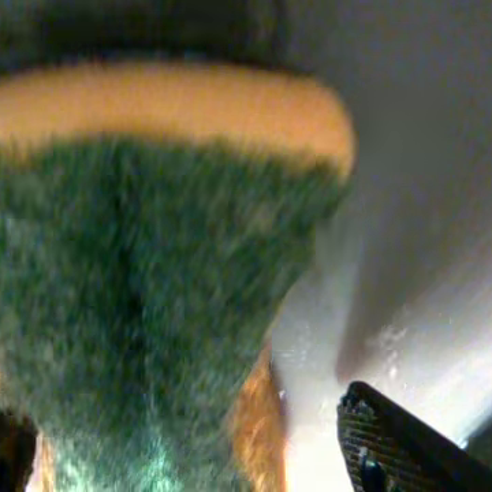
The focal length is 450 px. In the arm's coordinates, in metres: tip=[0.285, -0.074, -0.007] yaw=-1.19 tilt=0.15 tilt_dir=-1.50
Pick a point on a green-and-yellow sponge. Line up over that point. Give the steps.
Green-and-yellow sponge: pixel (123, 274)
Where the gripper would land: (183, 403)
Offset right in the picture ≈ -0.010 m
Offset up in the picture ≈ 0.042 m
Picture right, in the arm's axes = (cos(yaw), sin(yaw)) = (cos(-1.19), sin(-1.19)) = (0.372, -0.928)
Picture up, in the arm's axes = (-sin(yaw), cos(yaw)) = (0.928, 0.372)
Move = offset right × picture right + offset up × picture up = -0.010 × (0.372, -0.928) + 0.042 × (0.928, 0.372) = (0.035, 0.025) m
New position = tip + move = (0.285, -0.074) + (0.035, 0.025) = (0.320, -0.049) m
Length of the move = √(0.035² + 0.025²) = 0.043 m
Lined up before the move (within 0.02 m)? 0.043 ≥ 0.02, so no
